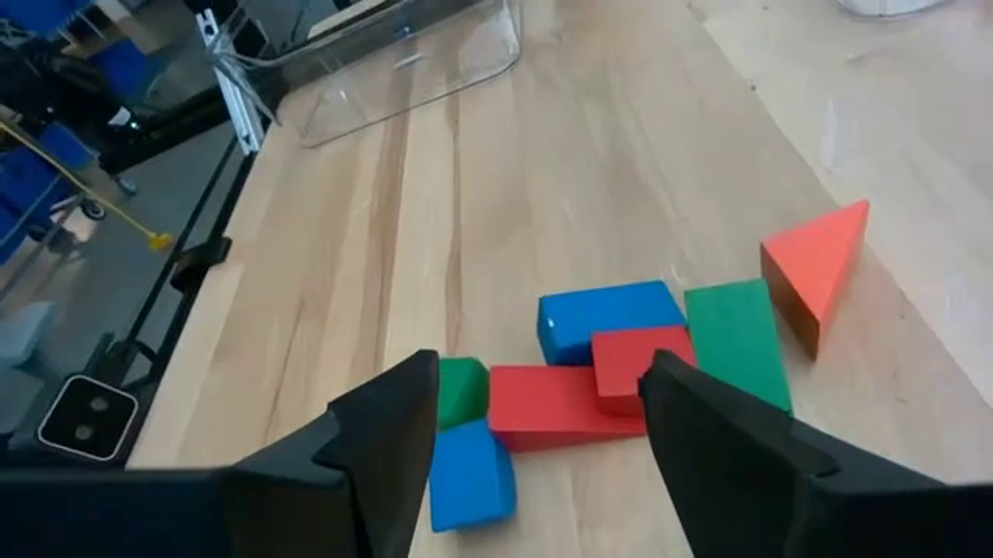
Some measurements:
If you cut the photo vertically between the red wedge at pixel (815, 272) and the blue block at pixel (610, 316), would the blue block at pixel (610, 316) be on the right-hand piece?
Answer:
no
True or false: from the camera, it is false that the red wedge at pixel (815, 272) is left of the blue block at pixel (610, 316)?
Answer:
true
